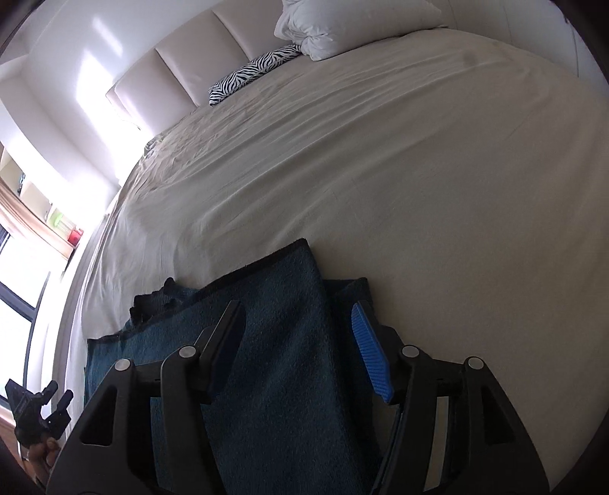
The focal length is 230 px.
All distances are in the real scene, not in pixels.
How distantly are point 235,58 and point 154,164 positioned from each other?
881 millimetres

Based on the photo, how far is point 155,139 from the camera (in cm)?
129.7

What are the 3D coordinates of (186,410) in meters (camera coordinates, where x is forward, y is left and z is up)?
(0.045, 0.030, -0.044)

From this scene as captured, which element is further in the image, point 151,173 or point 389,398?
point 151,173

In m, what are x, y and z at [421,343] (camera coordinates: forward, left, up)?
(0.119, -0.074, -0.061)

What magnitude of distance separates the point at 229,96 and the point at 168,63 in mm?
728

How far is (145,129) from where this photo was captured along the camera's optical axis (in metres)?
1.341

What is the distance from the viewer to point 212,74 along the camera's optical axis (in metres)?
1.130

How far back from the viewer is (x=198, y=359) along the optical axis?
0.068m

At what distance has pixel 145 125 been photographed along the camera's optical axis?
4.268ft

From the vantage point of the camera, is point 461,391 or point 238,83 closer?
point 461,391

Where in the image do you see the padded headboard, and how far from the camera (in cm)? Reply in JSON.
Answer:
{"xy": [182, 72], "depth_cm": 108.0}

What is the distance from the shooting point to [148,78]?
106.5cm

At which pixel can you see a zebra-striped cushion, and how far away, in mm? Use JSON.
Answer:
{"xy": [251, 74], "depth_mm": 959}

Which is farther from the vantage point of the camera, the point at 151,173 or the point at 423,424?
the point at 151,173

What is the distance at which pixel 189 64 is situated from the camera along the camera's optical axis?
1053mm

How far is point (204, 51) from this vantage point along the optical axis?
3.318ft

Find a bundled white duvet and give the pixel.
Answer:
[342, 27]

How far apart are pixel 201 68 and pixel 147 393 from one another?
1651 millimetres

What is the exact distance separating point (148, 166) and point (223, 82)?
59.9 centimetres
